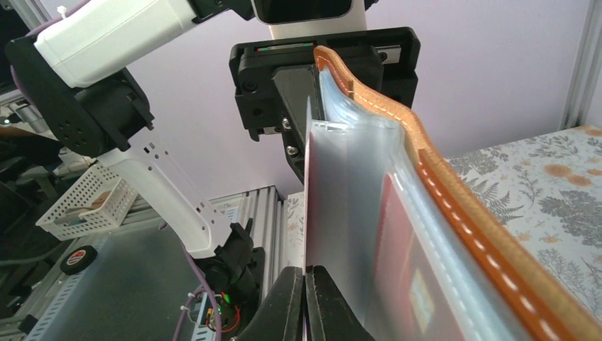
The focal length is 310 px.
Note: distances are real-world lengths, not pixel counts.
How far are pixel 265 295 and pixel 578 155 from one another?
2.213 ft

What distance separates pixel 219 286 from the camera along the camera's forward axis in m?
0.470

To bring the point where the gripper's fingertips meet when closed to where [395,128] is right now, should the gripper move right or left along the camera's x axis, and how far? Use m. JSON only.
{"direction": "right", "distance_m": 0.021}

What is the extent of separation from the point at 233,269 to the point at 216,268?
0.085 feet

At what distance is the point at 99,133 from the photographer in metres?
0.326

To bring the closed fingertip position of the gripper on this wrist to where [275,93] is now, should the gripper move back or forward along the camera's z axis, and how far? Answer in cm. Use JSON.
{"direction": "forward", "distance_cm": 5.3}

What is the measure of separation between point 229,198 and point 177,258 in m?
0.202

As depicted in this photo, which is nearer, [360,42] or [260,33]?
[360,42]

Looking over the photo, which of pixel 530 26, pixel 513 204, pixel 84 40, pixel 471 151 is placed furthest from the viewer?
pixel 471 151

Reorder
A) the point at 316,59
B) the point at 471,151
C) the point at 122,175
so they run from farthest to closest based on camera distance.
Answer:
1. the point at 471,151
2. the point at 122,175
3. the point at 316,59

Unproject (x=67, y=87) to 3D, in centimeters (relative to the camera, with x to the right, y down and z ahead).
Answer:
(-23.6, -8.7, 30.4)

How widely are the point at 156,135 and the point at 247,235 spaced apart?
21.0 cm

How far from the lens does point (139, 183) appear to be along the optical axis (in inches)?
14.99

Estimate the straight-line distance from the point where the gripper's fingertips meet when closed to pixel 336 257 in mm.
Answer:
13

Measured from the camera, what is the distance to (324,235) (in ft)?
0.333

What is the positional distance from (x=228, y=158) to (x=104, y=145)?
0.416m

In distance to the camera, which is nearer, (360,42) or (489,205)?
(360,42)

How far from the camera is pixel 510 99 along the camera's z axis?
0.676 m

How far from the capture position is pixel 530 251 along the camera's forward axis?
47.4 centimetres

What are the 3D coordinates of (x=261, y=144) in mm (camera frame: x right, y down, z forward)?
(-97, -69, 731)

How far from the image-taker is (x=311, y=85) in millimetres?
140

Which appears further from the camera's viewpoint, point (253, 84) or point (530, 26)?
point (530, 26)

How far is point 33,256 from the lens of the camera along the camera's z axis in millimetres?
1525

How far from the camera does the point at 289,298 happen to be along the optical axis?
71 millimetres

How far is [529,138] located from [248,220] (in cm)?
66.9

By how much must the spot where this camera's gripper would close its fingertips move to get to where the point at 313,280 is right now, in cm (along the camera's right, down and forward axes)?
(0.1, -0.6, -1.6)

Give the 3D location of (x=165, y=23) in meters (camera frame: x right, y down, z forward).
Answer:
(-0.112, -0.123, 0.248)
